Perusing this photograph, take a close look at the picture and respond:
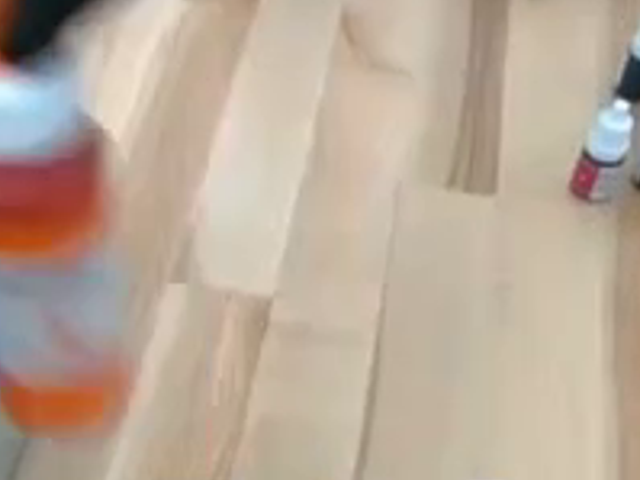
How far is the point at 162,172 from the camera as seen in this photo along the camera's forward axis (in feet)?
1.560

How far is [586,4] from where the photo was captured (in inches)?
23.08

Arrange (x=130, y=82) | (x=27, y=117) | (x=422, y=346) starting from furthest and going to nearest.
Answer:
1. (x=130, y=82)
2. (x=422, y=346)
3. (x=27, y=117)

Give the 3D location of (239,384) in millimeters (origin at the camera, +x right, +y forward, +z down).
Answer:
(-31, 398, 56)

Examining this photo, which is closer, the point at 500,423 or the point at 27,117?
the point at 27,117

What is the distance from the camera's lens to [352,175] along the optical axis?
482 mm

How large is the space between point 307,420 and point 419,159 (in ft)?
0.508

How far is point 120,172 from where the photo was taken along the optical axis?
0.474m

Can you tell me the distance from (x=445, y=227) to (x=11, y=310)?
26.9 cm

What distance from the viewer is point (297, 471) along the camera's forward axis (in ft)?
1.224

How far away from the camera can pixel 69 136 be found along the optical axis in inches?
8.25

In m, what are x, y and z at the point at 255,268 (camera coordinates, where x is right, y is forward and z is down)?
(-0.027, 0.439, 0.013)

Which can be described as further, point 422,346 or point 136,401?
point 422,346

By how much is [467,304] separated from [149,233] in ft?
0.453

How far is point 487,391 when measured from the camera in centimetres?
40.4

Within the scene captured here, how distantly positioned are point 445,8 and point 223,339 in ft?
0.828

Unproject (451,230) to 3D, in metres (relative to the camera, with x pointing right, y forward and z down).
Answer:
(0.057, 0.462, -0.003)

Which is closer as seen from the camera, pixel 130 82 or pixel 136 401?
pixel 136 401

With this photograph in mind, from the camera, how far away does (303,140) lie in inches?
19.52

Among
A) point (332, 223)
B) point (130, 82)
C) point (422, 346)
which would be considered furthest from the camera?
point (130, 82)

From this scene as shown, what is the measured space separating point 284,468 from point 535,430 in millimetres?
97

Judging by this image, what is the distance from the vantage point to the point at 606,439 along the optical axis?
39.3cm
